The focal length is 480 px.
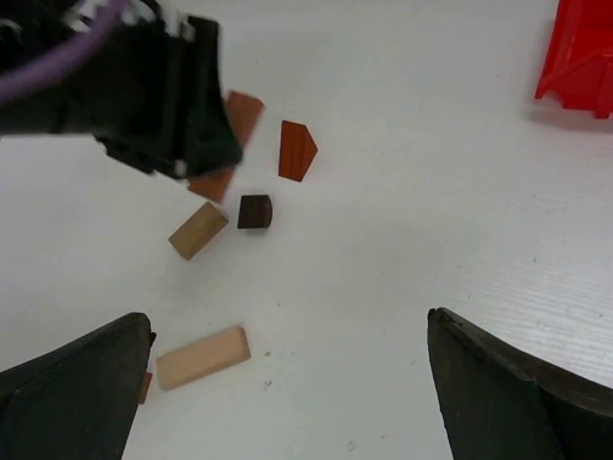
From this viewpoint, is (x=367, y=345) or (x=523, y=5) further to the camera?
(x=523, y=5)

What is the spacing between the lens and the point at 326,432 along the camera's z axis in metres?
0.384

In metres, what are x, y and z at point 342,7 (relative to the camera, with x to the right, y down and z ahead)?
(0.043, -0.265, 0.589)

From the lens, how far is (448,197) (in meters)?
0.440

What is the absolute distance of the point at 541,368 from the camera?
0.304 feet

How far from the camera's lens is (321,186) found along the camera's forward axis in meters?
0.489

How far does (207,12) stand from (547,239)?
0.529 metres

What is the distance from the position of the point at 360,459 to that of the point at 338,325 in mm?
111

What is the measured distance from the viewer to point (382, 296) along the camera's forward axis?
419 mm

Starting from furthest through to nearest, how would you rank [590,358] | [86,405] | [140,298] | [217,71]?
[140,298], [590,358], [217,71], [86,405]

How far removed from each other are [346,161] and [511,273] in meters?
0.194

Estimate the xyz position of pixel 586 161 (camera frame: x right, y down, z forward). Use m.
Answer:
(0.240, -0.059, 0.414)

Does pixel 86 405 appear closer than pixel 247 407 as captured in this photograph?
Yes

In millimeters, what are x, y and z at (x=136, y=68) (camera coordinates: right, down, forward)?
(-96, -91, 275)

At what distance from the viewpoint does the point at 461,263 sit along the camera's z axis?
1.344ft

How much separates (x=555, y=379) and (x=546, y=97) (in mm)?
433

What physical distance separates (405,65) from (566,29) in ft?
0.502

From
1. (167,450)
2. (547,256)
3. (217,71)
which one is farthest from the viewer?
(167,450)

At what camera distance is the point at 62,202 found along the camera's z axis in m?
0.602

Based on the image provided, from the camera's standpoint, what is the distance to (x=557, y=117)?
17.32 inches

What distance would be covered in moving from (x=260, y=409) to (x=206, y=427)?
0.179 feet

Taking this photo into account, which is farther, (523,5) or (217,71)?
(523,5)

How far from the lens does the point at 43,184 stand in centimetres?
62.9
